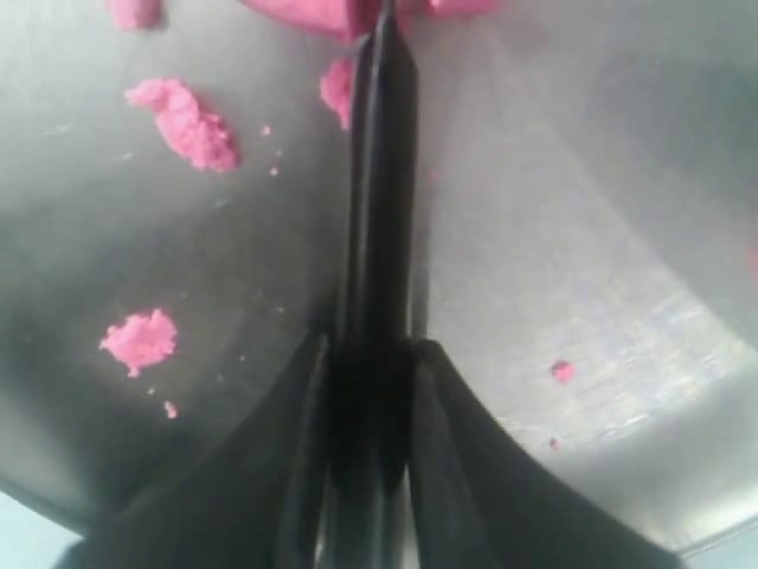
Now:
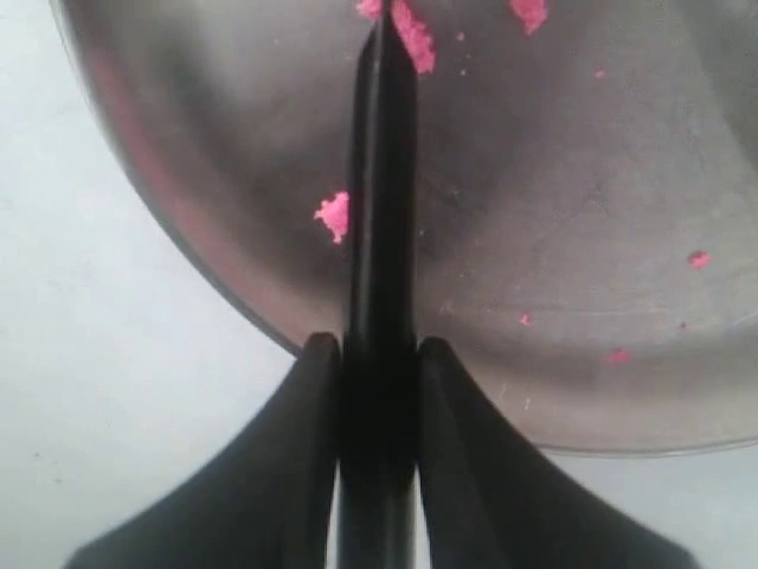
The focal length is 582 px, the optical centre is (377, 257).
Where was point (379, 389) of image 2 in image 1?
moved
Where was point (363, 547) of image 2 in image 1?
moved
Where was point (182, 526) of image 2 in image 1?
on the gripper
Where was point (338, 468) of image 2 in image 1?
moved
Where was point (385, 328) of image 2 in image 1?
moved
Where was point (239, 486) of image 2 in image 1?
on the gripper
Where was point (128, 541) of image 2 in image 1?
on the gripper
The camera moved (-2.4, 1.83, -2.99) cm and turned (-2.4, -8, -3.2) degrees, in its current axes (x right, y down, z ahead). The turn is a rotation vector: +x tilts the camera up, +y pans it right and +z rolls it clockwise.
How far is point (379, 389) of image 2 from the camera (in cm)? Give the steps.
Match in image 1: it moved, so can't triangulate
Estimated depth: about 11.1 cm
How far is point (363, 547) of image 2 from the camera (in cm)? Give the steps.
Match in image 1: it moved, so can't triangulate
Estimated depth: about 11.1 cm
